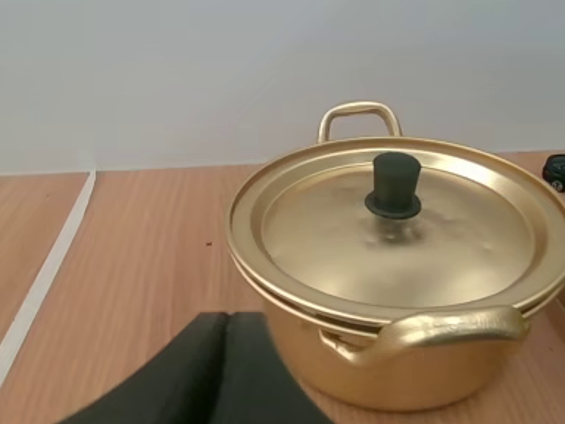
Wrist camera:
Query: Give me the range from the camera to the black knob at pixel (x=393, y=184).
Options: 27 cm | 13 cm
Result: 27 cm
Query: Please report the distance between the lens and the pot at pixel (x=400, y=284).
Options: 24 cm | 34 cm | 17 cm | 48 cm
Result: 24 cm
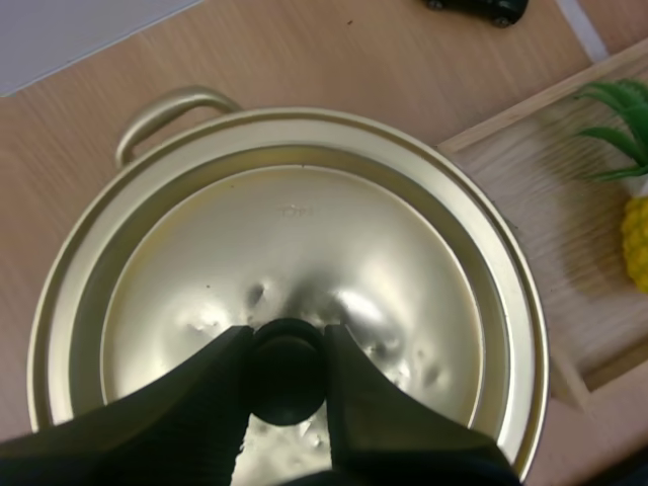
Query: Give me the range from the camera to the spot at (x=363, y=26).
Options: 24 cm | 39 cm
Result: 24 cm
Query: Please report the distance between the lens and the spot at (x=603, y=200).
Options: 12 cm | 23 cm
Result: 23 cm
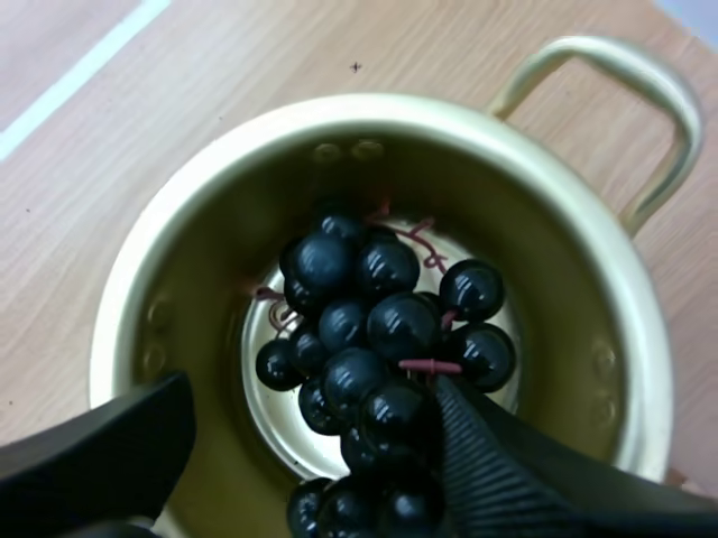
Query: Give me the range from the camera to the spot at (x=447, y=83).
Options: 21 cm | 42 cm
Result: 21 cm
Query: Please report the distance between the lens and the spot at (x=387, y=82).
Options: 21 cm | 11 cm
Result: 21 cm
